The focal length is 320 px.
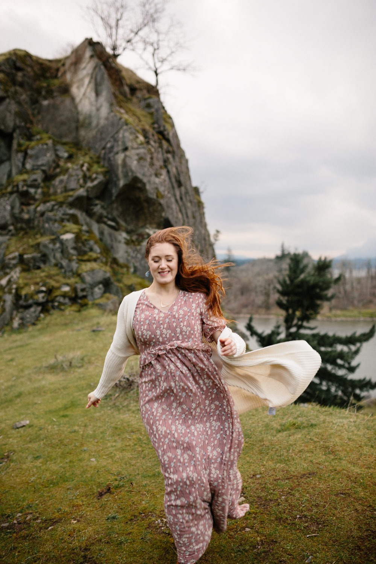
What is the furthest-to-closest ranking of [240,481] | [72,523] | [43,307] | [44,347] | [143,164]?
[143,164]
[43,307]
[44,347]
[72,523]
[240,481]

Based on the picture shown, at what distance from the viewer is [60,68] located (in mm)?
19625

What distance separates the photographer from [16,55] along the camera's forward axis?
17.8 m

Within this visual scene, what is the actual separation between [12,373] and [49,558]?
6.17 meters

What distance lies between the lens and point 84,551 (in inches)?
107

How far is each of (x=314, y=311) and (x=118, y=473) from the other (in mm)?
17449

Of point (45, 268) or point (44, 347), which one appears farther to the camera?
point (45, 268)

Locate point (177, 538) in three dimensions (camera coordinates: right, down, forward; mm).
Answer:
(-72, 1793, 2203)

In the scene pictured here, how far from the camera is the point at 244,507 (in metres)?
2.63

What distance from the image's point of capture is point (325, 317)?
46.4 m

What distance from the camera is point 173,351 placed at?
248cm

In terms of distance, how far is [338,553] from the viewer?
2.39 m

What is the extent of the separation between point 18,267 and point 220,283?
13.6 metres

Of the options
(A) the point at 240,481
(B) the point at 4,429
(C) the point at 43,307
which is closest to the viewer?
(A) the point at 240,481

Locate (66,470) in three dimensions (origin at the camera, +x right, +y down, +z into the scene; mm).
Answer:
(-1527, 2370, 3971)

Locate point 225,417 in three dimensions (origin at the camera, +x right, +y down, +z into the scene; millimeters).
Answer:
(299, 1096, 2543)

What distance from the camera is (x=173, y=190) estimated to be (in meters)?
19.6

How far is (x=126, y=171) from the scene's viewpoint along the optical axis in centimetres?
1596

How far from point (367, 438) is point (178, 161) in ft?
68.7

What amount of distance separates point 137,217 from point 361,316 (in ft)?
146

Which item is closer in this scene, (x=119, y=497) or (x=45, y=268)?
(x=119, y=497)

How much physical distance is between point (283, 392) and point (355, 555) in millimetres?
1254

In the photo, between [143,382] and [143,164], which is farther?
[143,164]
